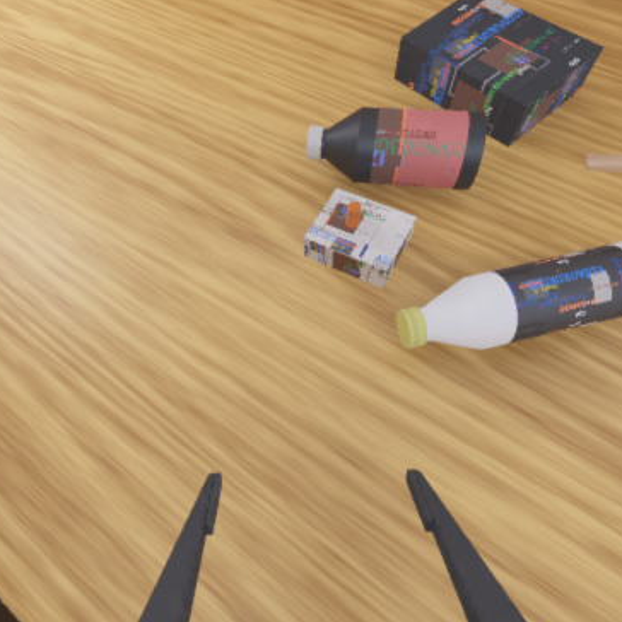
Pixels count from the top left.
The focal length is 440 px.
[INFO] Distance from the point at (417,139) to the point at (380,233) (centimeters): 8.7
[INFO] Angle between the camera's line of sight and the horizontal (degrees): 60
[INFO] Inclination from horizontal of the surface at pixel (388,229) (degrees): 0
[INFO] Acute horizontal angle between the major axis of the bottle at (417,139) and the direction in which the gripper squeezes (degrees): 10
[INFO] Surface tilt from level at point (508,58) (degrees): 0
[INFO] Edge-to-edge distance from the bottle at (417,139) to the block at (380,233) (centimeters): 2.1
